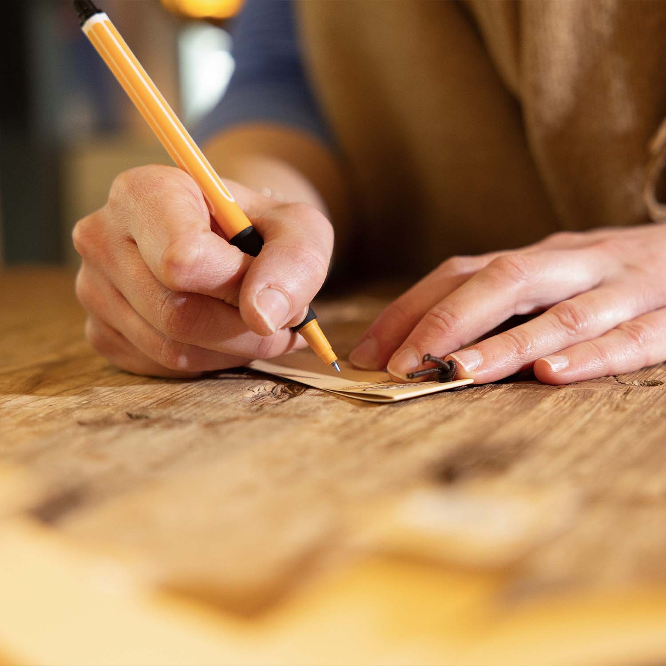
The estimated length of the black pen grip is 3.3 cm.
